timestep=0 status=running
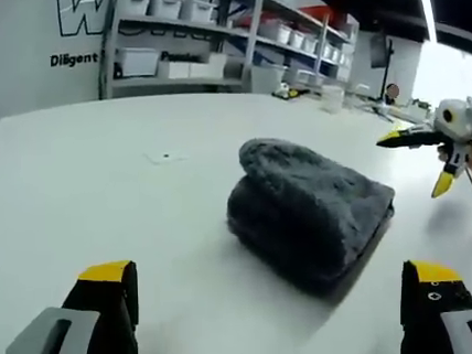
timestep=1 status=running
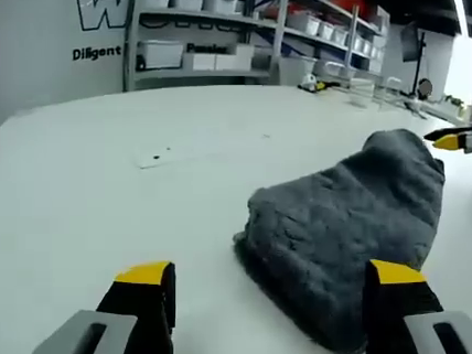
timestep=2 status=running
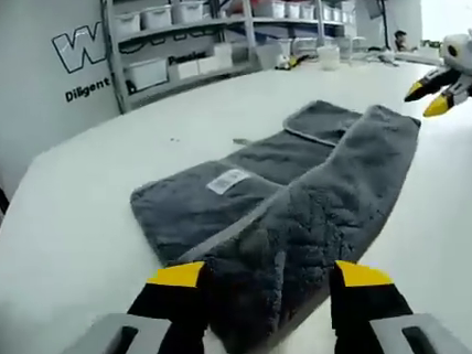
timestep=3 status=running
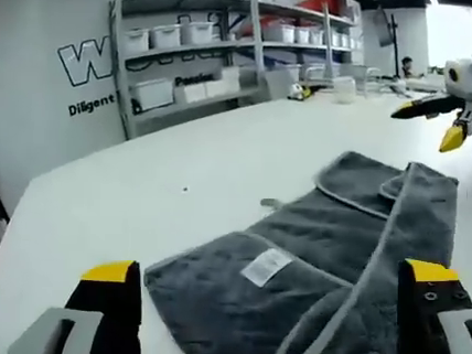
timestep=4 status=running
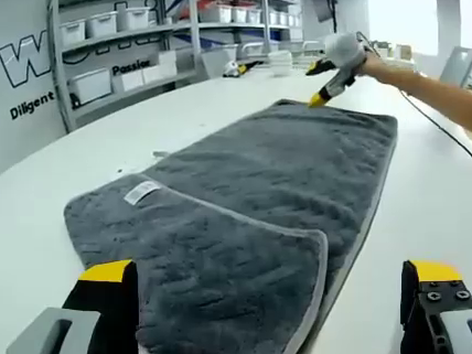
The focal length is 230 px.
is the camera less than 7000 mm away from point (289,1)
yep
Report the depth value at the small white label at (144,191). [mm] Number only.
308
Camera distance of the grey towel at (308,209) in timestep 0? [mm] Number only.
162
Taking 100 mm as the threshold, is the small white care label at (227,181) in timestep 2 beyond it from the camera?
yep
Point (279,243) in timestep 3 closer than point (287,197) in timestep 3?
yep
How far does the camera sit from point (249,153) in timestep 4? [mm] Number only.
371
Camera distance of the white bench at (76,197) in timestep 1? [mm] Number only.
240
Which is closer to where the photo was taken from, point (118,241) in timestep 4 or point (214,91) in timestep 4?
point (118,241) in timestep 4
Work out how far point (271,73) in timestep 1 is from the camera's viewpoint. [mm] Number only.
2312
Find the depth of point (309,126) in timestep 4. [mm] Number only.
441
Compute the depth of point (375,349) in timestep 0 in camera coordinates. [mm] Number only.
117
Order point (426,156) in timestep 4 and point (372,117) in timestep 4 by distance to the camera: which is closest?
point (426,156) in timestep 4
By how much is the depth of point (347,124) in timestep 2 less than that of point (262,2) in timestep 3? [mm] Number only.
1889
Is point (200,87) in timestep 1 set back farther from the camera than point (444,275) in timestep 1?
yep
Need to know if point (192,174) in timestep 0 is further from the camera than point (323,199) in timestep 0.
yep
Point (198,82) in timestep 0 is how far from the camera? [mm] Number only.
2264
